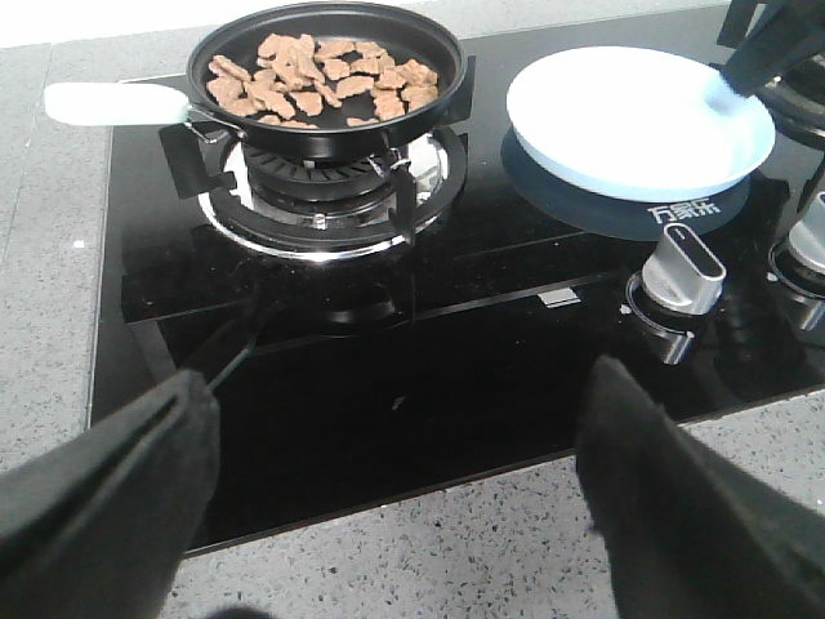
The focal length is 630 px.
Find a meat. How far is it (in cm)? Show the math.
Pixel: (356, 84)
Edges: (336, 91), (373, 79)
Apparent span = sqrt((373 - 336)**2 + (91 - 79)**2) = 39 px
True span ~ 2.5 cm
Depth = focal length * true span / apparent span = 630 * 2.5 / 39 = 40.4 cm
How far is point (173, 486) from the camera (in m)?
0.089
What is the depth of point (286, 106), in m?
0.379
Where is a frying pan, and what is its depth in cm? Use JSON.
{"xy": [407, 35], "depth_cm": 42.6}
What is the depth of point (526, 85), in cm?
48.8
